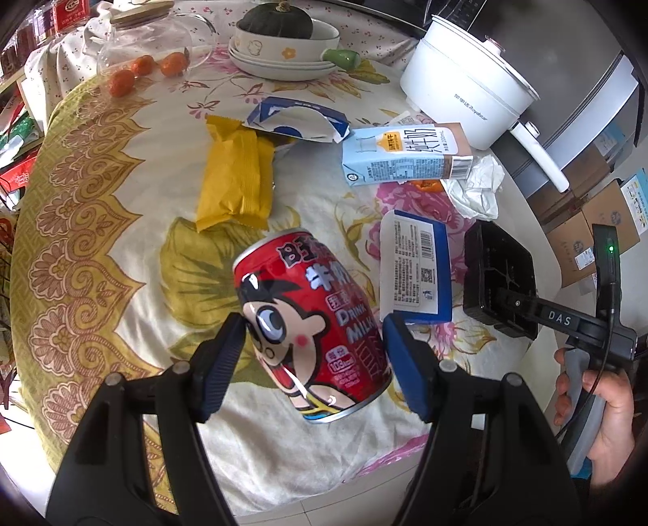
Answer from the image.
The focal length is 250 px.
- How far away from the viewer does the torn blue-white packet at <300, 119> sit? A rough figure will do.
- Around 21 cm.
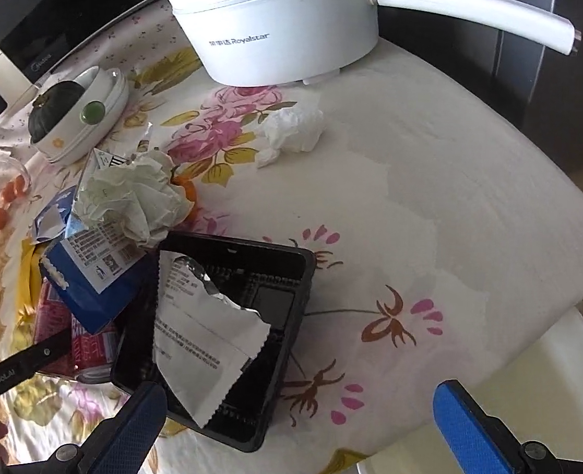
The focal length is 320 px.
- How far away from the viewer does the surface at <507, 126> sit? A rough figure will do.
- Around 24 cm.
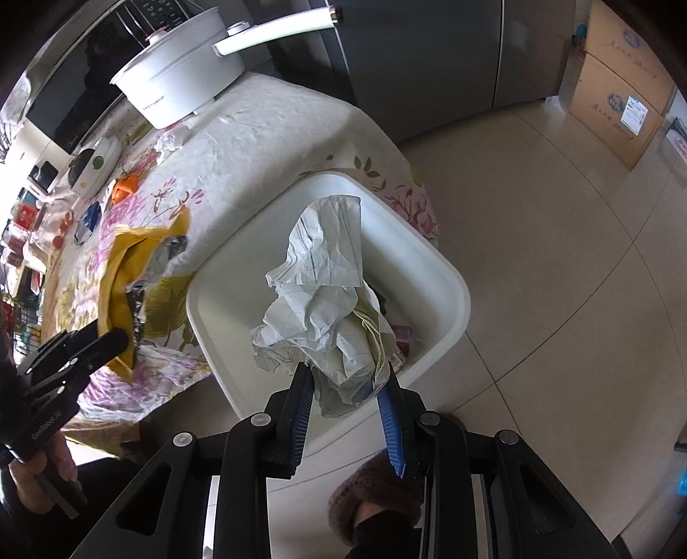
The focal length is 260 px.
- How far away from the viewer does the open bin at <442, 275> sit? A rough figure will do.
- Around 21 cm.
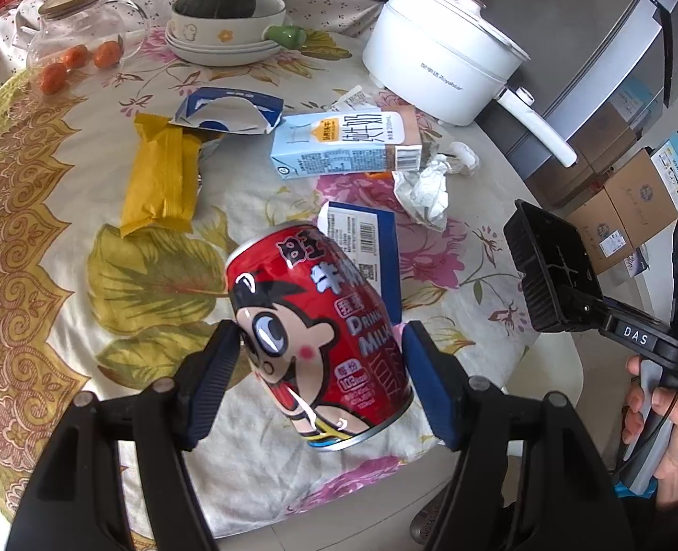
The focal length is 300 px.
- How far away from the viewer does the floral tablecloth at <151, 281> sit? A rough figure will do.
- Around 17 cm.
